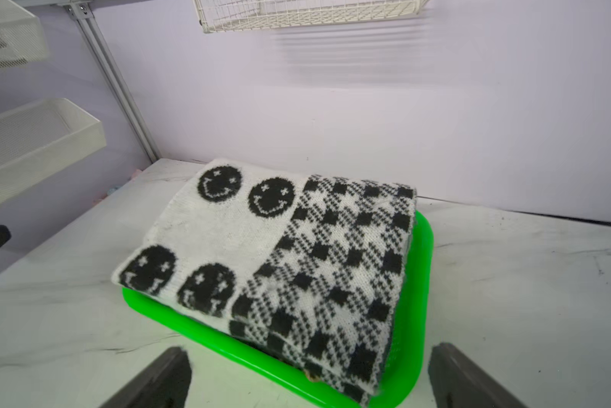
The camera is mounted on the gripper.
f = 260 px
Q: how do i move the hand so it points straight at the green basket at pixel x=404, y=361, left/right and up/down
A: right 89 millimeters, down 134 millimeters
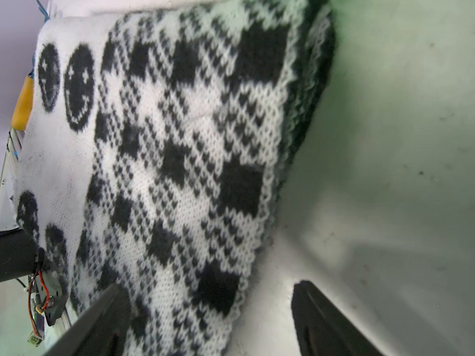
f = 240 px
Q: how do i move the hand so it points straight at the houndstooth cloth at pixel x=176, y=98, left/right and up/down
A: left 19 millimeters, up 60 millimeters
